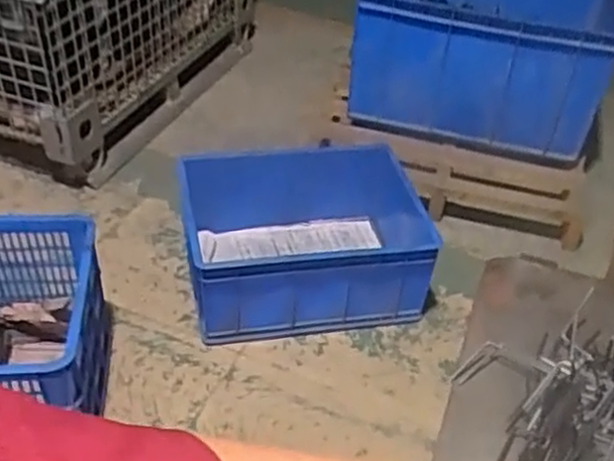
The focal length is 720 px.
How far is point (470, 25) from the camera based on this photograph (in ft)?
5.953

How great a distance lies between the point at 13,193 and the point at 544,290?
5.360 feet

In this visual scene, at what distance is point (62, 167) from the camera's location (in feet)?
6.389

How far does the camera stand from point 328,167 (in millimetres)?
1811

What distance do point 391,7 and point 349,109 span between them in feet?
1.339

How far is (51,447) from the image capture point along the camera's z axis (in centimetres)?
23.1

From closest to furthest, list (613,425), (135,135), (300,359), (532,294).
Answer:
(613,425) < (532,294) < (300,359) < (135,135)

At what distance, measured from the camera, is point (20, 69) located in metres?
1.772

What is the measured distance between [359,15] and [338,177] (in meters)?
0.401

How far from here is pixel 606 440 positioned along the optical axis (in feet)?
1.712

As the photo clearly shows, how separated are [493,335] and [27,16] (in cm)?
140.2

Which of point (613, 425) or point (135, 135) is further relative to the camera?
point (135, 135)

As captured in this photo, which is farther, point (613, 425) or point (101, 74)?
point (101, 74)

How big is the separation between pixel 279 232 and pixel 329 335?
403 millimetres

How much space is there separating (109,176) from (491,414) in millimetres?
1640

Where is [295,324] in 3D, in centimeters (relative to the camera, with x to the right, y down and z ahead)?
(-2.5, 21.5, 161.6)

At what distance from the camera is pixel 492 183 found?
6.385 feet

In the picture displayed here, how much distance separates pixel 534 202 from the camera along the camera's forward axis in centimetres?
194.7

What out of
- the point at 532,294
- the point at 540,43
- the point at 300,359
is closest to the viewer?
the point at 532,294

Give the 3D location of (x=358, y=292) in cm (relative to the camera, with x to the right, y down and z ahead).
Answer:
(11.6, 14.1, 159.4)

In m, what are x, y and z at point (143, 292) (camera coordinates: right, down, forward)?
(-0.384, 0.151, 1.707)

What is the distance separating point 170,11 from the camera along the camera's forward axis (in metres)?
2.178

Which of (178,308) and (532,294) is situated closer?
(532,294)
